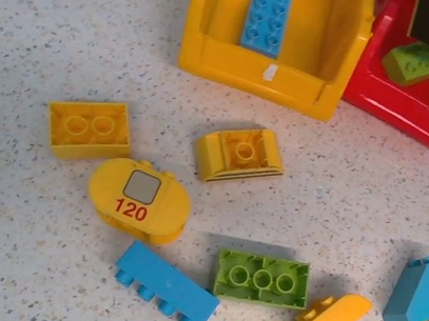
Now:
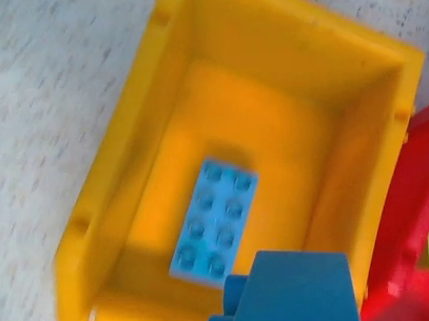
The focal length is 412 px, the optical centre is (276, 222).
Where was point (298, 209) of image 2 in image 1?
[315, 30]
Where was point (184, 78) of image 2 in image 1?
out of view
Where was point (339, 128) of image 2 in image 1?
out of view
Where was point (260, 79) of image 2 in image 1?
out of view
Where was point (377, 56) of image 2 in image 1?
out of view
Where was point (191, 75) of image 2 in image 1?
out of view
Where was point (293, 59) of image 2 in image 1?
out of view
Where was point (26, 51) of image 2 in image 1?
out of view
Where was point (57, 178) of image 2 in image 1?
out of view
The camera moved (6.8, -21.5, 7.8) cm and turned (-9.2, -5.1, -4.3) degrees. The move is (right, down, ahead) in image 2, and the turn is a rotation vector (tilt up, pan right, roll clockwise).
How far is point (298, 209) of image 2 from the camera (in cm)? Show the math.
In image 1: (315, 30)
Lens distortion: small
Corrected for the turn = (315, 30) rotated by (9.2, 5.1, 4.3) degrees = (377, -56)
Parallax in y = -56 - 209 = -265 px
Pixels from centre = -56 - 222 = -278 px
Depth = (focal length * move down - pixels from centre * move ahead) / parallax = (412 * (-21.5) - (-278) * 7.8) / (-265) = (-8858 - (-2168.4)) / (-265) = -6689.6 / (-265) = 25.2 cm
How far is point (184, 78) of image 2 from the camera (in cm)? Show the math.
In image 1: out of view, so can't triangulate
Estimated depth: about 23.8 cm
